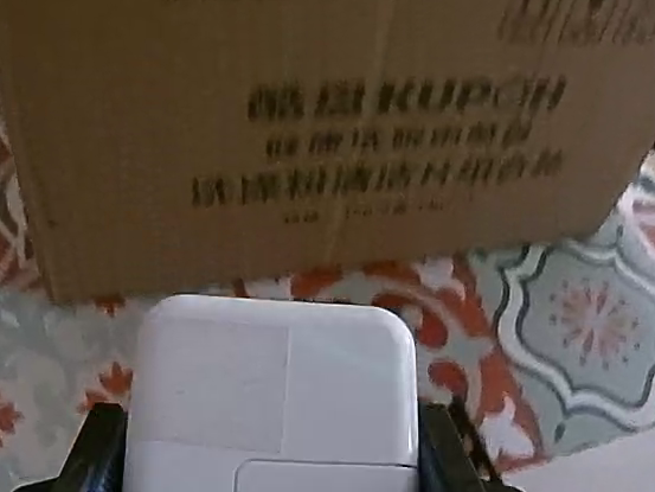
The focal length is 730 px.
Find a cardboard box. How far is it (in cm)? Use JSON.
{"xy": [297, 13], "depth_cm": 17.4}
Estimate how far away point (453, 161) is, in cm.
23.3
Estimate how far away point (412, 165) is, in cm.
23.0
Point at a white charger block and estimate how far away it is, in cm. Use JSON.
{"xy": [271, 452], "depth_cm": 9.9}
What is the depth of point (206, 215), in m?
0.23
